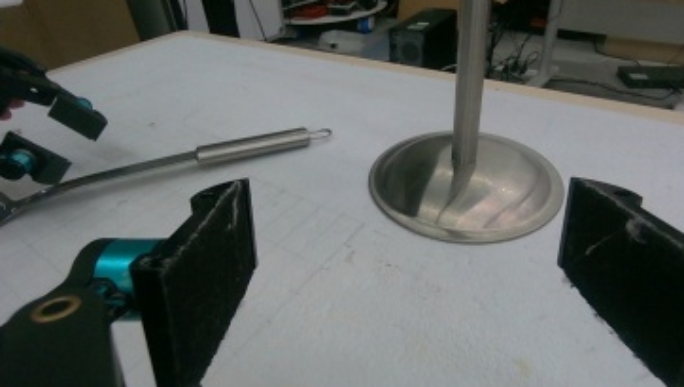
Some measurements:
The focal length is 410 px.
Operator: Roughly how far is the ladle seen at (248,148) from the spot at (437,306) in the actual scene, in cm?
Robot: 21.8
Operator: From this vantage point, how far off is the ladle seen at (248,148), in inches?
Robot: 14.3
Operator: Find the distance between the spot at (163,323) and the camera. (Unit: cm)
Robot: 6.7
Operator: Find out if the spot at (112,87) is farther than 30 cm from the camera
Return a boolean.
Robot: True
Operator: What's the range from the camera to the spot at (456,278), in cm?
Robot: 23.9
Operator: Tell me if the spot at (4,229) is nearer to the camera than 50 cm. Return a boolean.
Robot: True
